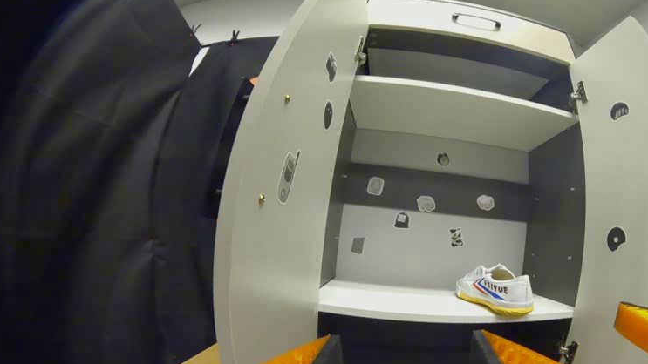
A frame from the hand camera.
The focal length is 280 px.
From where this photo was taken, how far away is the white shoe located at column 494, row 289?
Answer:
37.6 centimetres.
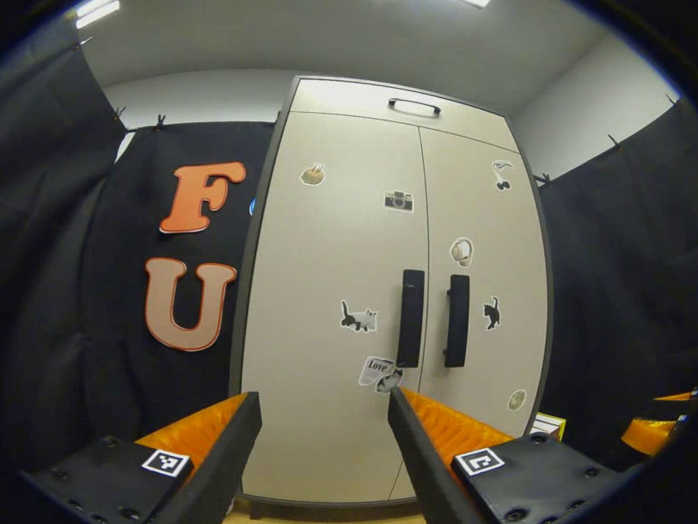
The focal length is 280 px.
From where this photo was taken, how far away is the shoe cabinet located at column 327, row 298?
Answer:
39.0 centimetres.
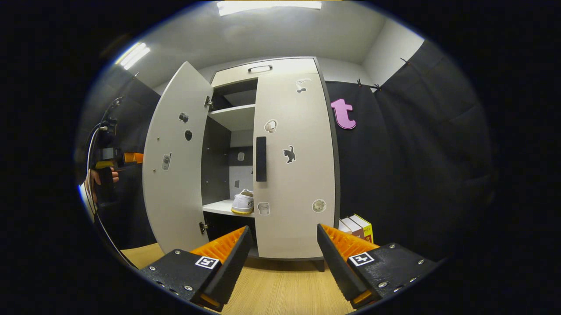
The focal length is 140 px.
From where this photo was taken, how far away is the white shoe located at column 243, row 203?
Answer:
48.0 centimetres.
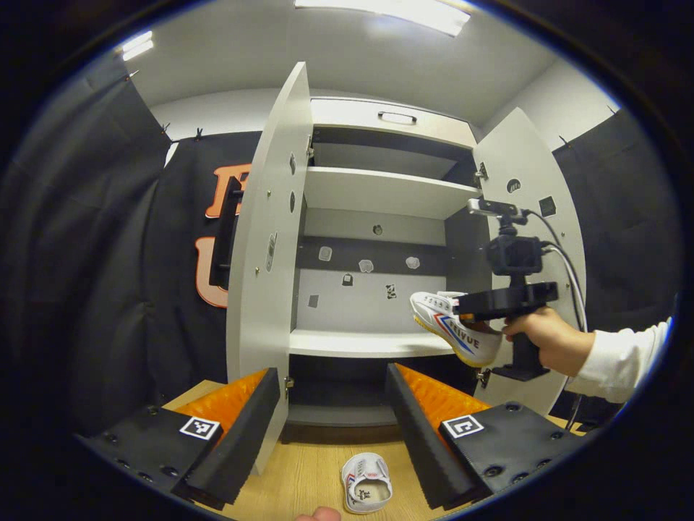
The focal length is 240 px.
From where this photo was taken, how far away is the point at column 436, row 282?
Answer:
81.8 centimetres.
